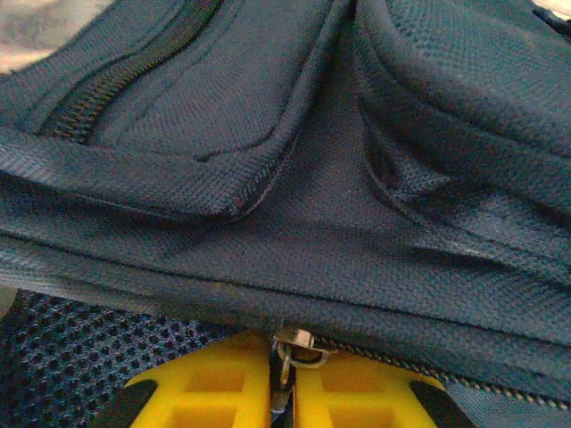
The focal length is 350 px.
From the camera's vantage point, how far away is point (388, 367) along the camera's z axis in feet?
0.224

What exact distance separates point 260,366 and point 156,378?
0.020 metres

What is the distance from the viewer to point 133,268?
0.234 feet

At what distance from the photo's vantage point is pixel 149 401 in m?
0.058

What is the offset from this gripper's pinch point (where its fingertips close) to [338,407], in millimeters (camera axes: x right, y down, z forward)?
(9, -3, -36)

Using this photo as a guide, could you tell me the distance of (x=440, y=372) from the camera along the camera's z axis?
0.062 m

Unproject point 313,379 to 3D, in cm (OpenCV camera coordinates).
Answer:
(0.6, 3.0, 6.5)

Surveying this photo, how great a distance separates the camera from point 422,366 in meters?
0.061

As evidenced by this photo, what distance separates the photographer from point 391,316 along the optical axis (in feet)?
0.199

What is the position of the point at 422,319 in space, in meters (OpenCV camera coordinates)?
(0.025, 0.018, 0.060)

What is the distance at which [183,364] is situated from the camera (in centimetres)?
7.0

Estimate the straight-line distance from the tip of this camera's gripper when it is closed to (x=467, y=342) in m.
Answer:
0.049

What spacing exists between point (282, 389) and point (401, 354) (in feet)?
0.084

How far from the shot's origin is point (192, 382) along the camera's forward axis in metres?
0.066

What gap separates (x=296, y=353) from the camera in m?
0.071

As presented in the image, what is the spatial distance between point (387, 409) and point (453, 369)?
0.014 m

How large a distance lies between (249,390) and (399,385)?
27 mm

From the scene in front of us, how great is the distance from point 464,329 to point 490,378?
0.011 m

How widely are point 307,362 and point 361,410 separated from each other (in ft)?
0.045

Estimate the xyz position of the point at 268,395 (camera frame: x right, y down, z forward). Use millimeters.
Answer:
(-2, 32, 62)
